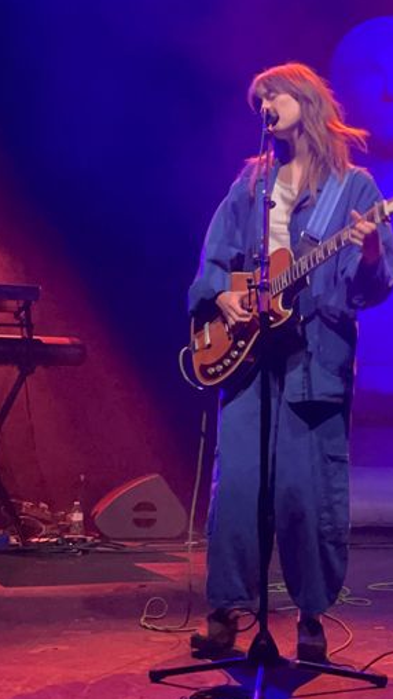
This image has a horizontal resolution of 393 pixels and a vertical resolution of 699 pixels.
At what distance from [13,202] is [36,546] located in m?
2.80

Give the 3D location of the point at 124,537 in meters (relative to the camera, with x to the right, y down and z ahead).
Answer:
(-0.50, 1.30, 7.95)

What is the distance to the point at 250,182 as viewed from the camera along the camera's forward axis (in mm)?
3962

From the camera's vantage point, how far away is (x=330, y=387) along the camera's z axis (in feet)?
12.4

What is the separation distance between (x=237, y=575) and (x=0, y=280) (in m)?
5.46

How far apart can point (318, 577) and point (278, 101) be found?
1548 millimetres

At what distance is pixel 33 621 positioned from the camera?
470cm

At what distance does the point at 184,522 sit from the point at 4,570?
6.56 ft

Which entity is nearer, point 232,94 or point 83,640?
point 83,640

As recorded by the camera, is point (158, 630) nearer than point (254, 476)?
No

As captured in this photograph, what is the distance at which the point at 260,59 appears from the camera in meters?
8.77

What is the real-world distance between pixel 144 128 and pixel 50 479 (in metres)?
2.70

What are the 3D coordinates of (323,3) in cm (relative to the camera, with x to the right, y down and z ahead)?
(92, -246, 868)

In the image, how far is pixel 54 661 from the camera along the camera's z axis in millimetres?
3914

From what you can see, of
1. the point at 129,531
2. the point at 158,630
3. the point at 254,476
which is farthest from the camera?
the point at 129,531

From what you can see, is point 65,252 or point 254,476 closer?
point 254,476

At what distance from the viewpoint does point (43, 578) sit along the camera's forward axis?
19.7ft

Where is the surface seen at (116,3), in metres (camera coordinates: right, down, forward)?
(-0.58, -2.48, 8.79)

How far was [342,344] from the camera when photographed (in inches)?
151

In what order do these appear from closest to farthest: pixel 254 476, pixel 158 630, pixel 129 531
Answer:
1. pixel 254 476
2. pixel 158 630
3. pixel 129 531

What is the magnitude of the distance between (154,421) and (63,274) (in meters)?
1.29

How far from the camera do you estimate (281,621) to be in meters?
4.72

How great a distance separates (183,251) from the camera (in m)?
8.73
